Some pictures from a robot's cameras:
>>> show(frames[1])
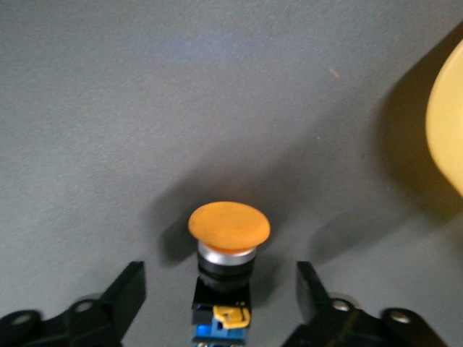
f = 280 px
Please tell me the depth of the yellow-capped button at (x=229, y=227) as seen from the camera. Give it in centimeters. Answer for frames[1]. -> 12.8
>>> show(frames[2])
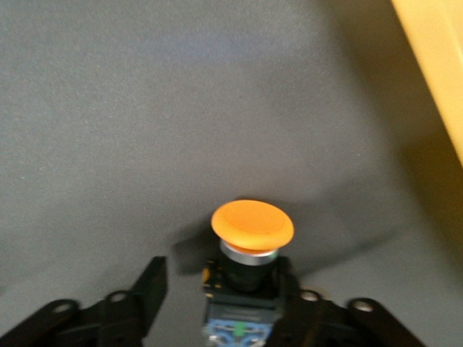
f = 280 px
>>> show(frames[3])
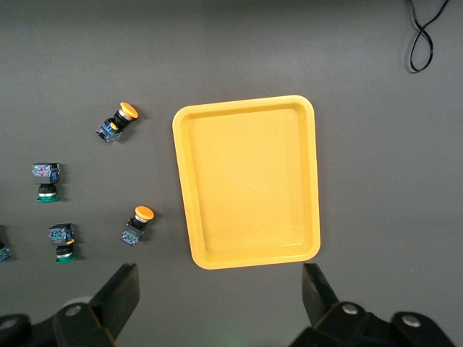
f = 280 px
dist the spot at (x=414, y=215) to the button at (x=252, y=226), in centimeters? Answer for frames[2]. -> 9.5
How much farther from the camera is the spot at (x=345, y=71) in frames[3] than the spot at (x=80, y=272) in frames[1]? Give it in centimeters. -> 36.3
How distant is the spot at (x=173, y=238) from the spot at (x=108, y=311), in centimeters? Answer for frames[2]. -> 5.9
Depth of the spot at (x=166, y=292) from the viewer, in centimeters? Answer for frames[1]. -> 17.0
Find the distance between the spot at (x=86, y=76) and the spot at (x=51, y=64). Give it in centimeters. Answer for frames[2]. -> 1.7
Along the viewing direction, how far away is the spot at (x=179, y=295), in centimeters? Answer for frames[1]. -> 17.1
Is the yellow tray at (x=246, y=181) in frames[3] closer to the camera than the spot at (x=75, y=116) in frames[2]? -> No.
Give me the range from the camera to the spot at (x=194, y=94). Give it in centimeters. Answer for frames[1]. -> 13.6
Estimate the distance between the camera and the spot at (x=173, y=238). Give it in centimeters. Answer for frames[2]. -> 16.0
